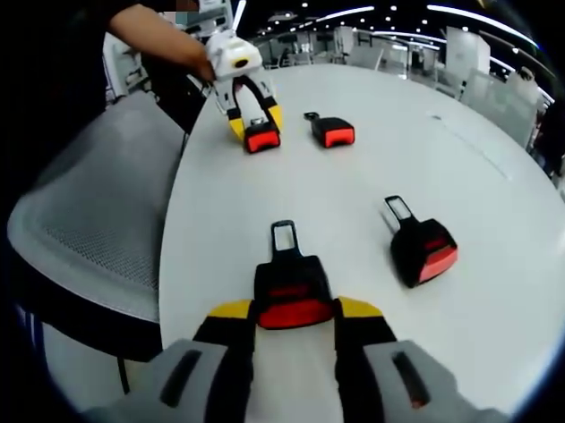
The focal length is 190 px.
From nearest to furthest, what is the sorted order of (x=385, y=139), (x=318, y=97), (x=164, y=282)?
(x=164, y=282)
(x=385, y=139)
(x=318, y=97)

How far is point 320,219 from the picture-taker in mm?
175

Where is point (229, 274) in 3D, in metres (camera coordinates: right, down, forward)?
(-0.045, 0.053, 0.148)

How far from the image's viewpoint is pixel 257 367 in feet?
0.314

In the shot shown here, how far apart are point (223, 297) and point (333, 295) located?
8.6cm

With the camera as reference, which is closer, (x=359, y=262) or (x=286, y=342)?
(x=286, y=342)

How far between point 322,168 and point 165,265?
0.212 m

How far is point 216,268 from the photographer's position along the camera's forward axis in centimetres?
15.4

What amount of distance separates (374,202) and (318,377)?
0.167 metres

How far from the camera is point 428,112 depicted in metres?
0.365

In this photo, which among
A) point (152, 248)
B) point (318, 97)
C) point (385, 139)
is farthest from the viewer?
point (318, 97)

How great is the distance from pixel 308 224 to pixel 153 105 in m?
0.447

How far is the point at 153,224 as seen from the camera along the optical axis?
0.217m

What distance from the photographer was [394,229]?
15.4cm

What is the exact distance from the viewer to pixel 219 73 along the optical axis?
22.3cm

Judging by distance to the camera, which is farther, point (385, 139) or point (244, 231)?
point (385, 139)

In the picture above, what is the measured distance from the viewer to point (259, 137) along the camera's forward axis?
0.841 ft

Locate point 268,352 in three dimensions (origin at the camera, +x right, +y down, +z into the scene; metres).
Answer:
(-0.011, 0.096, 0.103)

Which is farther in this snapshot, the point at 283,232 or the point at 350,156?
the point at 350,156

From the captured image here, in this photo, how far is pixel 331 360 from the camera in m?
0.093

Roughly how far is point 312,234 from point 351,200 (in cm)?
5.8

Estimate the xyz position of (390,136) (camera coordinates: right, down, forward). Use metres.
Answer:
(0.187, -0.133, 0.272)

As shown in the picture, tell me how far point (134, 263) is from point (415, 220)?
279 millimetres
